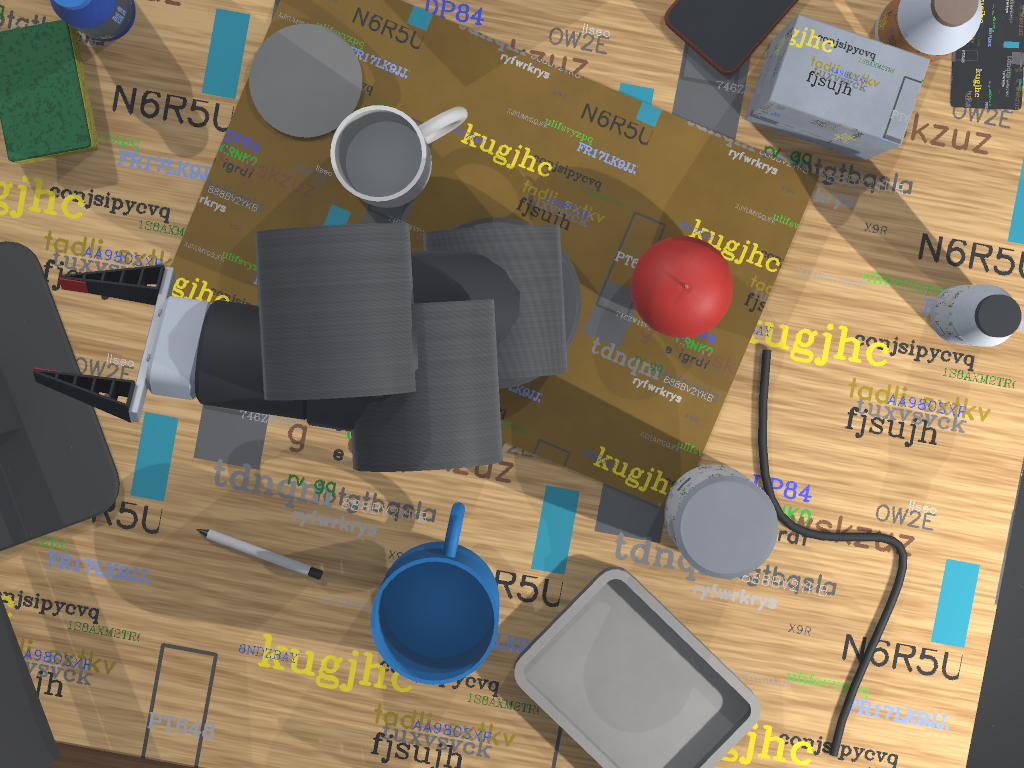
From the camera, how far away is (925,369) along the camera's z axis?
1642 mm

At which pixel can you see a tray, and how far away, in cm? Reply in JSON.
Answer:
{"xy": [634, 681], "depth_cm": 164.9}

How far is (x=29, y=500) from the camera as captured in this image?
1.637 metres

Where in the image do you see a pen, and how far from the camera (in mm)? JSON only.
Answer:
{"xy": [261, 553], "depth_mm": 1641}

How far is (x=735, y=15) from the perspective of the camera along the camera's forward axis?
5.329 ft

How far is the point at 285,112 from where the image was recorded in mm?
1630

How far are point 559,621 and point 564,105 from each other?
390mm

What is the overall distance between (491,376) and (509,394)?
25.8cm

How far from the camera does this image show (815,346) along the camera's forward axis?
1642mm

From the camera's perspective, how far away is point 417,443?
1357 mm

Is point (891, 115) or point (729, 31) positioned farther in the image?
point (729, 31)

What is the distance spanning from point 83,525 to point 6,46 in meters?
0.364

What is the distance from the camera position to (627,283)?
1.638 metres

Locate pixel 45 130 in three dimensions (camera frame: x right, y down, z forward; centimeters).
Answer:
(-34.6, -18.8, 160.1)

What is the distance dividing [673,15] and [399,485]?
0.411 meters

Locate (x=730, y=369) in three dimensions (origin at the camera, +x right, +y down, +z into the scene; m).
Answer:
(0.166, -0.011, 1.641)

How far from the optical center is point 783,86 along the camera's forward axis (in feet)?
4.849

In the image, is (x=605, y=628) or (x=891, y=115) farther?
(x=605, y=628)
